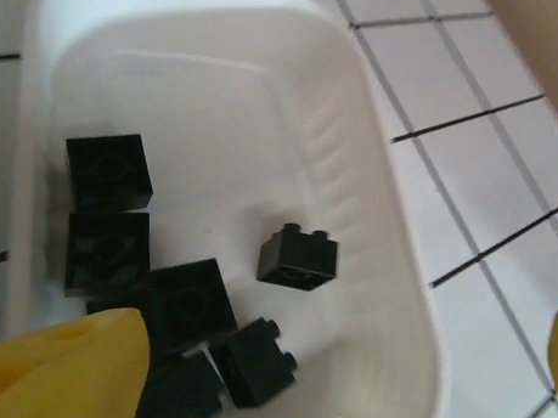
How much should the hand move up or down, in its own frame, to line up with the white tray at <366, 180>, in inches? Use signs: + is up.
-2.1
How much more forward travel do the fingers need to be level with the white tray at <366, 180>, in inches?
6.3
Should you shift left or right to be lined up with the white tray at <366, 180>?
right
